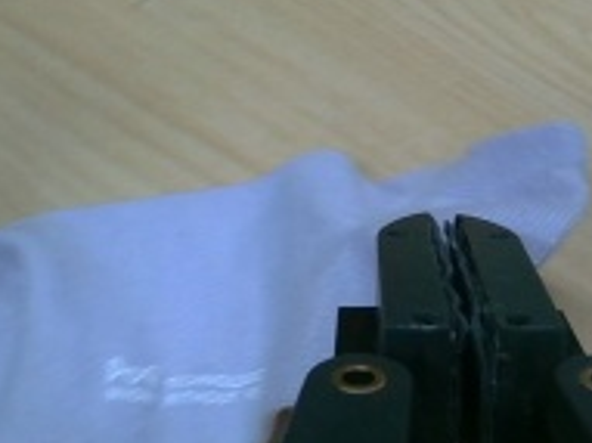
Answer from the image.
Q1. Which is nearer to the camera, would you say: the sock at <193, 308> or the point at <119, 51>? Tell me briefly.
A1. Should be the sock at <193, 308>.

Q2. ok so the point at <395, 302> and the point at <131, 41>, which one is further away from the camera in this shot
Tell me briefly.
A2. The point at <131, 41>, I'd say.

